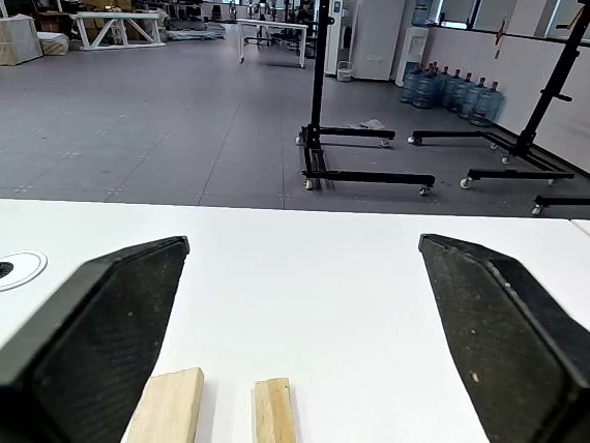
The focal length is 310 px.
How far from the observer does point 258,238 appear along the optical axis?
1.246 ft

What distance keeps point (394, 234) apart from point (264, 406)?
0.892ft

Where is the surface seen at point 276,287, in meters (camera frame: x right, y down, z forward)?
(-0.018, 0.067, 0.317)

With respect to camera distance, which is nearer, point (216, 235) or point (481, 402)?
point (481, 402)

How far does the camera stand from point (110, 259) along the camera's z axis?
0.071m

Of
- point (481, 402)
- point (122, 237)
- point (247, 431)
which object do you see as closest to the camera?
point (481, 402)

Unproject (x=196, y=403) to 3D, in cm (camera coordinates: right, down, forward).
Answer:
(-6.5, 11.9, 20.4)

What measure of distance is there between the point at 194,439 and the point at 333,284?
0.595ft

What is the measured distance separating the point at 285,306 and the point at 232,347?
62 mm

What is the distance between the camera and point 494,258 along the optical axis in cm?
6.9

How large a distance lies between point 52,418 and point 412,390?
246mm

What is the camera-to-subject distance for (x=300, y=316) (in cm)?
28.9

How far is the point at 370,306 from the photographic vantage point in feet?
0.995

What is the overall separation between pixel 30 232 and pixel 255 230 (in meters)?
0.253

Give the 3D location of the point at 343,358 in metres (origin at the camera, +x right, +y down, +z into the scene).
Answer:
(0.040, 0.113, 0.256)

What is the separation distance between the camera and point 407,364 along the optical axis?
25.6 cm

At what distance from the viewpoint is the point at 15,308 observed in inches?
10.75

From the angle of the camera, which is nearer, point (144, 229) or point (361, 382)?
point (361, 382)

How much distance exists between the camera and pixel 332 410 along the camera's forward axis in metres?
0.222

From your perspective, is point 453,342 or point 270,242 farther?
point 270,242

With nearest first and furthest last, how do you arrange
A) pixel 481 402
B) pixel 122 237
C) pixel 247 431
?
pixel 481 402
pixel 247 431
pixel 122 237

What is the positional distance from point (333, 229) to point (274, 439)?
0.256 meters

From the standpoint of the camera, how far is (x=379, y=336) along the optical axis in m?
0.277
